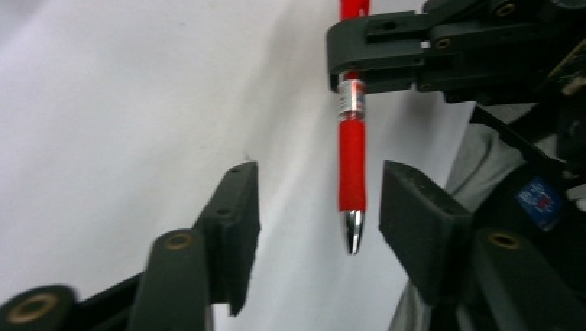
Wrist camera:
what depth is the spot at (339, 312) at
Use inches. 6.9
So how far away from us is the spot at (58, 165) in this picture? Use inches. 6.5
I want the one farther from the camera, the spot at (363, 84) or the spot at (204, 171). spot at (204, 171)
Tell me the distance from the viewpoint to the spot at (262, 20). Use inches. 8.0
